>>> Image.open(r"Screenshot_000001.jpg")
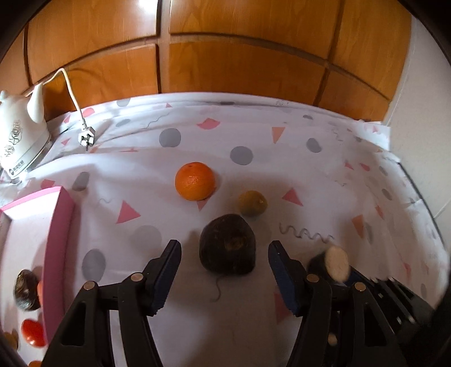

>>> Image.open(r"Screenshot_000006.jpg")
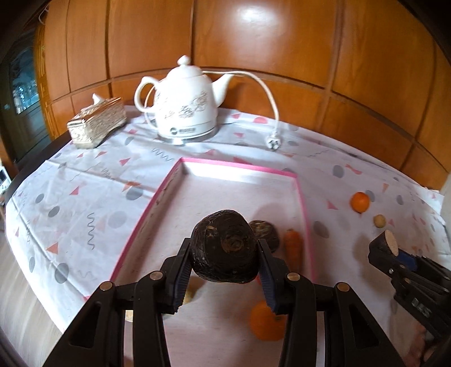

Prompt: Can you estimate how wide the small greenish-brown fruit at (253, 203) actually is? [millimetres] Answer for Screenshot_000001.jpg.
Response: 28mm

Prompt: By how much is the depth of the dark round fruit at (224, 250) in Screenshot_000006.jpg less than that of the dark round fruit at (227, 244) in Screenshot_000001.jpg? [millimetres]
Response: 28mm

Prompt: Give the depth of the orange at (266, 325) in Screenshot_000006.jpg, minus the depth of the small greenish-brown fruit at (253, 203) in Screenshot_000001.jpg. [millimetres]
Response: -54mm

